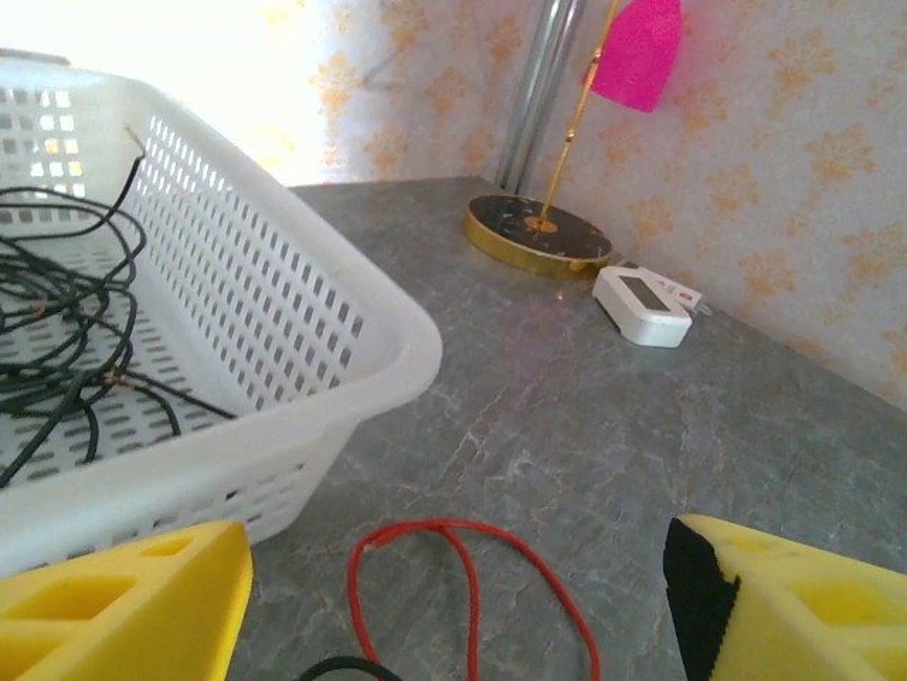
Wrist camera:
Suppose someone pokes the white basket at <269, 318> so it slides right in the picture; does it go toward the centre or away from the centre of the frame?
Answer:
toward the centre
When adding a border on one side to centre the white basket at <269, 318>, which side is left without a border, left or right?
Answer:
right
